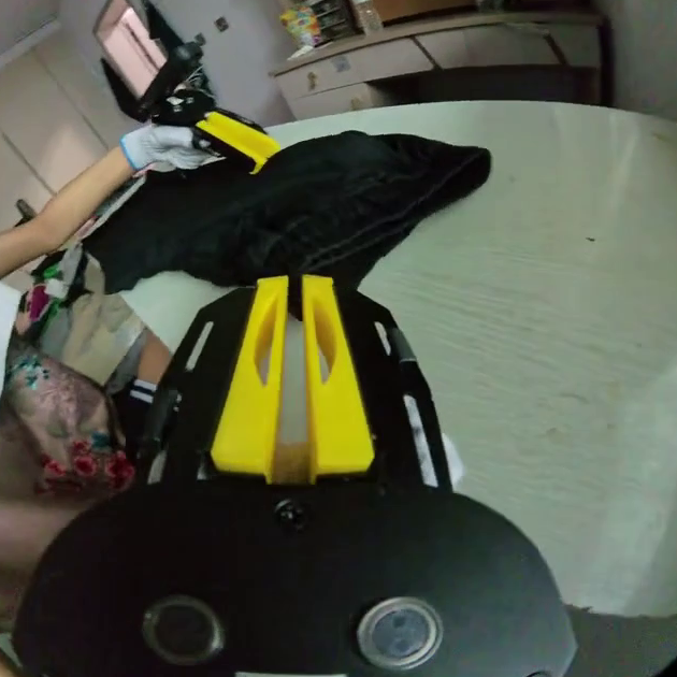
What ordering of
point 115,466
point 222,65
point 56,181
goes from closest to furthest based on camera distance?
point 115,466 < point 222,65 < point 56,181

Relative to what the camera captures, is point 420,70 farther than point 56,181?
No

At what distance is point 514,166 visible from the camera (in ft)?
0.820

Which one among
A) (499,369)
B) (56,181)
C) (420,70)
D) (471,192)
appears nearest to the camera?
(499,369)

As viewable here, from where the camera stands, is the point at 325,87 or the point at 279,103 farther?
the point at 279,103

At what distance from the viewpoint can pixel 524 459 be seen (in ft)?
0.496

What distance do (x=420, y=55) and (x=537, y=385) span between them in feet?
4.077

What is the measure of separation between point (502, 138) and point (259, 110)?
2.536 metres

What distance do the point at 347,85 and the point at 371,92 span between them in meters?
0.113

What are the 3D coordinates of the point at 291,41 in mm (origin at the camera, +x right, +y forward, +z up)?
(-250, 1330, 1889)

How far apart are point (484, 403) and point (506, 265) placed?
0.107m

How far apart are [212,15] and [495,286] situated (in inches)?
104.51

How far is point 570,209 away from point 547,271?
0.244 feet

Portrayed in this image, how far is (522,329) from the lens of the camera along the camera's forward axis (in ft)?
0.611

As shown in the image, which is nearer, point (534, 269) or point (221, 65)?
point (534, 269)

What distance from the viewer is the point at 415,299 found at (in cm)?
23.0

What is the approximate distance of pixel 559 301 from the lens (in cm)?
18.2

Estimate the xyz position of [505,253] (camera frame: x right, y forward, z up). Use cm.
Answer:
(13.4, 21.6, 6.2)

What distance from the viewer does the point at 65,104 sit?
194.1 cm

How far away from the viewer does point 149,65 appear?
2.045m

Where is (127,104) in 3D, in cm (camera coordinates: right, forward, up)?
(-250.2, 232.3, 269.8)

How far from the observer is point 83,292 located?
1.071 meters

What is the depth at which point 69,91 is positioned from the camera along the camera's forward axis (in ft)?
6.177
